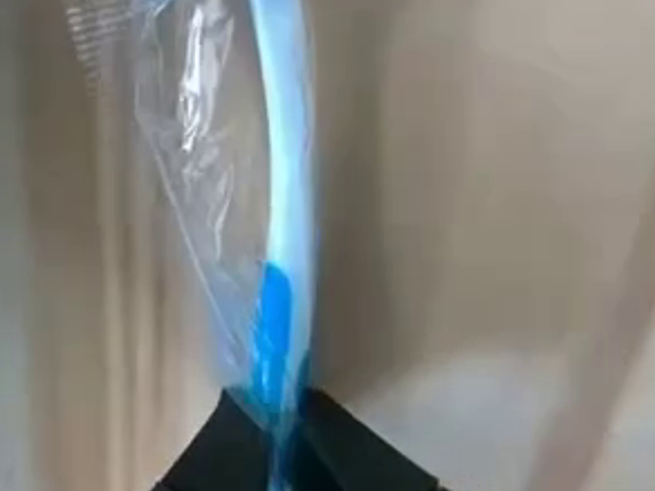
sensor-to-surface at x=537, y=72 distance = 3.1 inches.
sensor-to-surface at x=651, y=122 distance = 3.1 inches.
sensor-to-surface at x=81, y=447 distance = 4.1 inches.
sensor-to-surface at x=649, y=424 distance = 3.6 inches.
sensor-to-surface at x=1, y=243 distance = 3.7 inches.
